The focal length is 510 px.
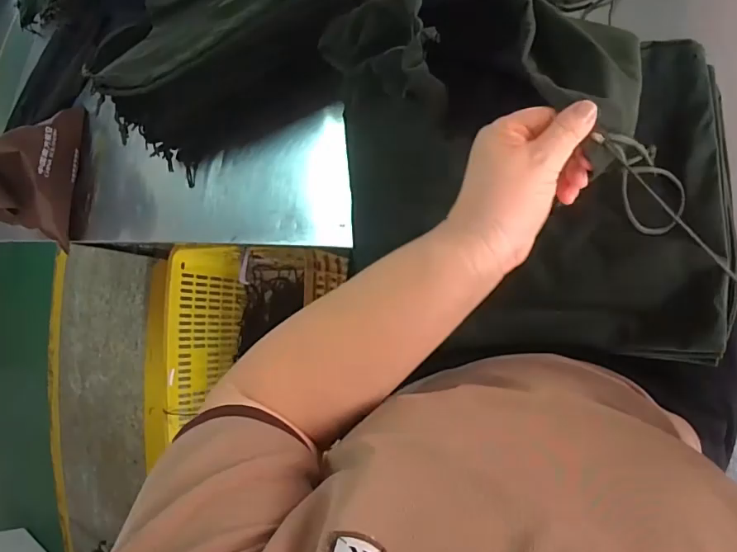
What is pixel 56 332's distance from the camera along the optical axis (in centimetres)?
182.2

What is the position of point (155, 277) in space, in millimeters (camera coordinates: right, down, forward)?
(-687, -1, 1524)

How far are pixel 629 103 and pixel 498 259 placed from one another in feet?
0.528

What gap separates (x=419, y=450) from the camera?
0.262 meters

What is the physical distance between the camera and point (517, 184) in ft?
0.979

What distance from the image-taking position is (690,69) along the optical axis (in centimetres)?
37.0

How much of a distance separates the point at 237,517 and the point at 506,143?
26.7cm

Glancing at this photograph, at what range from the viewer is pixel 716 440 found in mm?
413

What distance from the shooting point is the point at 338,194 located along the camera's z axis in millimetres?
610

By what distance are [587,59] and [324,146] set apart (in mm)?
354

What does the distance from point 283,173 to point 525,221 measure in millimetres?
411

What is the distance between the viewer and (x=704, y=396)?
16.28 inches

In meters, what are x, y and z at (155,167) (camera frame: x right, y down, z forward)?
(-0.347, -0.173, 0.753)

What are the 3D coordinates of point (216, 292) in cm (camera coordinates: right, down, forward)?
(-39.7, 4.0, 127.3)

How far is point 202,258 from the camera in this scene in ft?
3.816

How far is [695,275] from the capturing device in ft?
1.269
